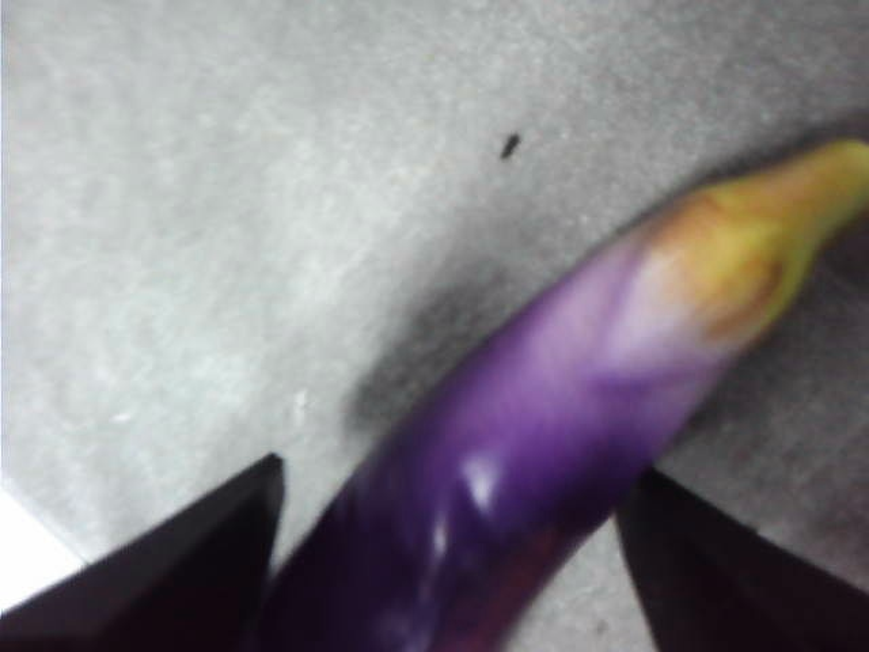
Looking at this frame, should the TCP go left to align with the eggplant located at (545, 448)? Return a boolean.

False

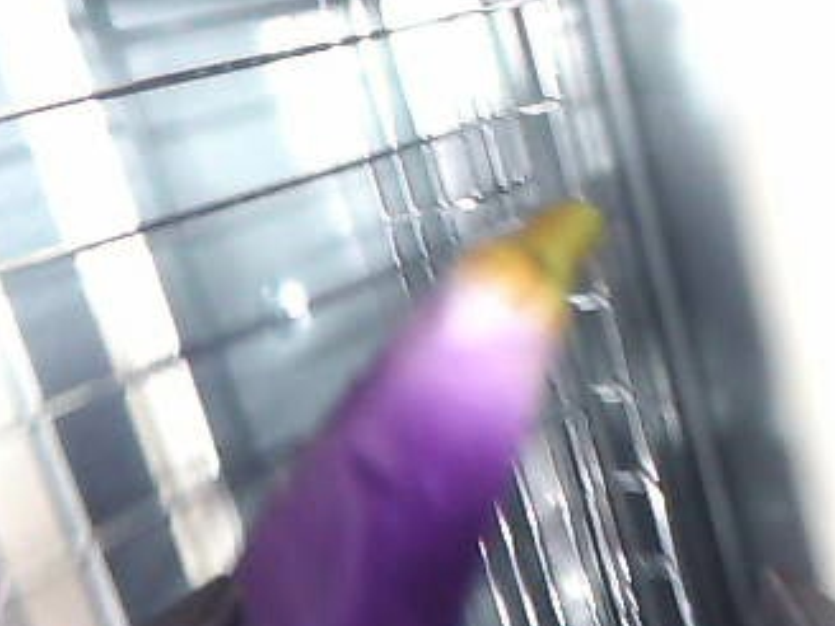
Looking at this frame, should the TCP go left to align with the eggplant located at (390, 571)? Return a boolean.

True

